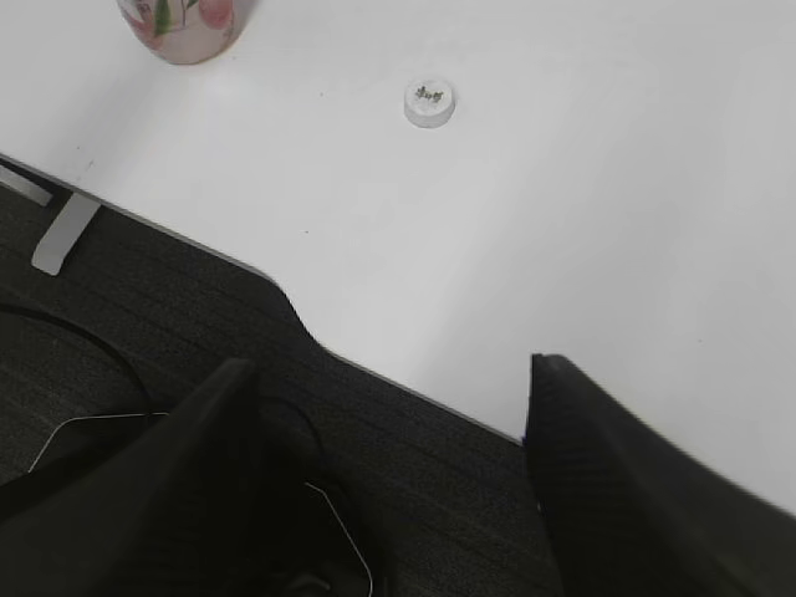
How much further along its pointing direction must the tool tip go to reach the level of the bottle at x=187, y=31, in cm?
~29.9 cm.

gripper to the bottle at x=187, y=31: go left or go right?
Left.

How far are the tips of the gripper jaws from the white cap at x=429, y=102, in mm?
~273 mm.

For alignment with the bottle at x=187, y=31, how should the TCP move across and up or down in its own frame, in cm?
Left 11.8 cm, up 5.4 cm.

